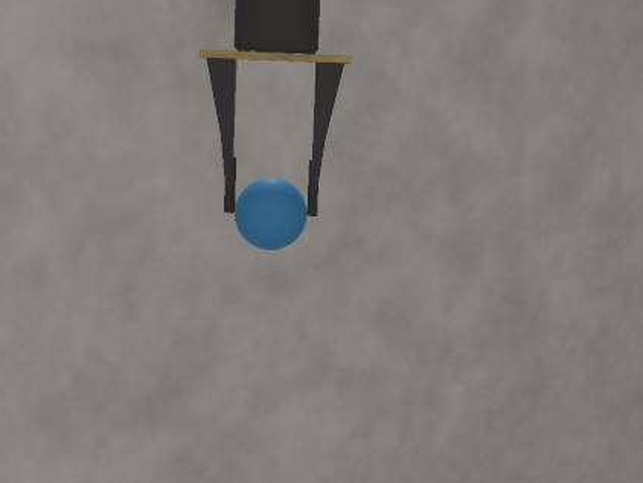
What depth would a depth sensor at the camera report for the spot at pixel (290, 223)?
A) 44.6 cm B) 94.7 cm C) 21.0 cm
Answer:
B) 94.7 cm
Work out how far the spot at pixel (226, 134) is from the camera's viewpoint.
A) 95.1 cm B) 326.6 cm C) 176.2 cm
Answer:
A) 95.1 cm
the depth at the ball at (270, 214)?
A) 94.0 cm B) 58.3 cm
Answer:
A) 94.0 cm
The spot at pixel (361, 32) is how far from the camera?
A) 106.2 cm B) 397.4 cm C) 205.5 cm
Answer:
A) 106.2 cm
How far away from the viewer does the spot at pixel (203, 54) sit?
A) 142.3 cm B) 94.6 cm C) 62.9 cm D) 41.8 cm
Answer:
B) 94.6 cm
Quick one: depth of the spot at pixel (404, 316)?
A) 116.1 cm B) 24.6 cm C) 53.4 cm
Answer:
A) 116.1 cm
